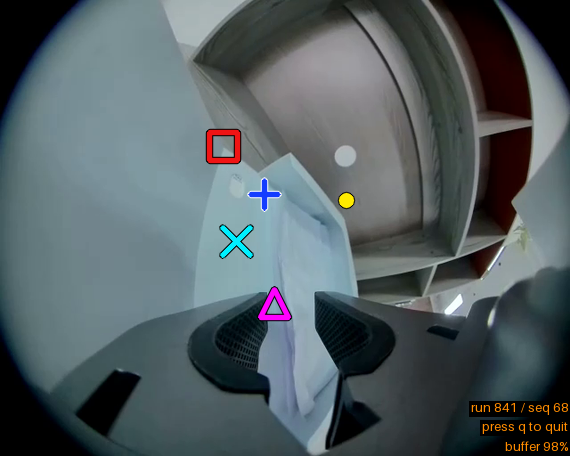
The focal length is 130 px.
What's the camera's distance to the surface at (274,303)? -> Somewhere near 14.0 cm.
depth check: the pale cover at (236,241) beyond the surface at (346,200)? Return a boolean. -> False
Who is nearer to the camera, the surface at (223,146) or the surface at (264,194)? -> The closer one is the surface at (223,146).
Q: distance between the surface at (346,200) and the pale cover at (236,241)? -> I get 31.5 cm.
